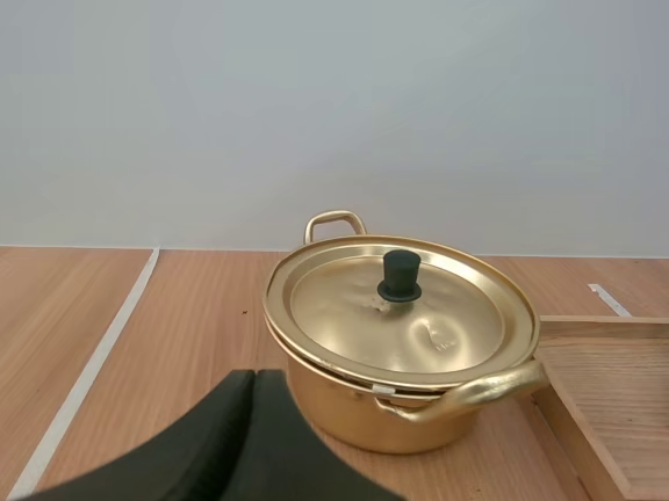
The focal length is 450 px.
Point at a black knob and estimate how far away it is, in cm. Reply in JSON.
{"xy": [397, 276], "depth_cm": 27.1}
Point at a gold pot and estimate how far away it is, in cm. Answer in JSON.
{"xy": [395, 361], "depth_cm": 23.9}
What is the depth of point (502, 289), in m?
0.302
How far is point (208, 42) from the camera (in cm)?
38.8
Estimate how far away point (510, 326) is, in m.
0.269
